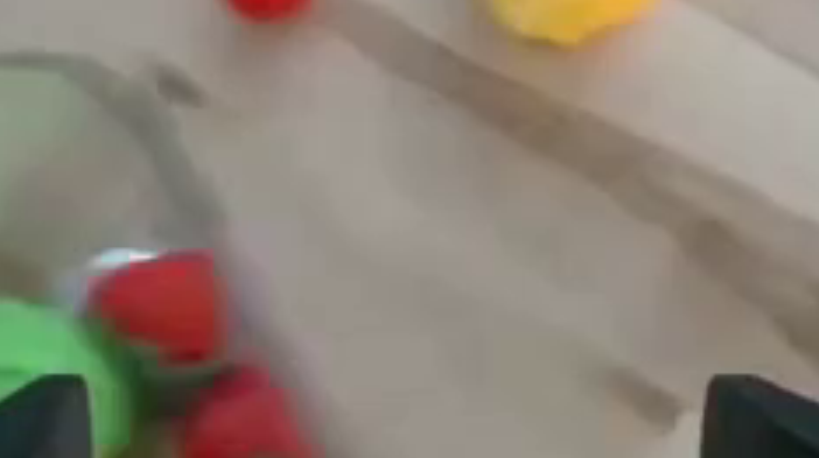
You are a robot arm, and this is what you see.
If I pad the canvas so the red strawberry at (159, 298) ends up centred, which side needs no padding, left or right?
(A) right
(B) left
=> (A)
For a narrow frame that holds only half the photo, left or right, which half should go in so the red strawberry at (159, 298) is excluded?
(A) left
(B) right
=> (B)
